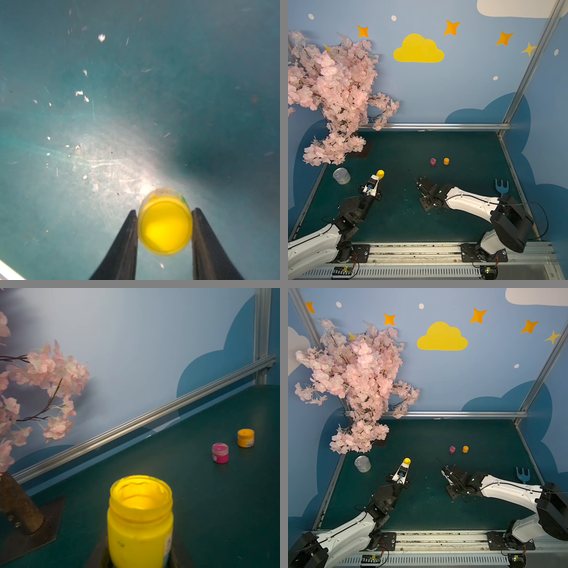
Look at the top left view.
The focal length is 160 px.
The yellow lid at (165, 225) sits 87 mm from the camera.
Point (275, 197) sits 141 mm from the camera.
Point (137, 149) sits 169 mm from the camera.
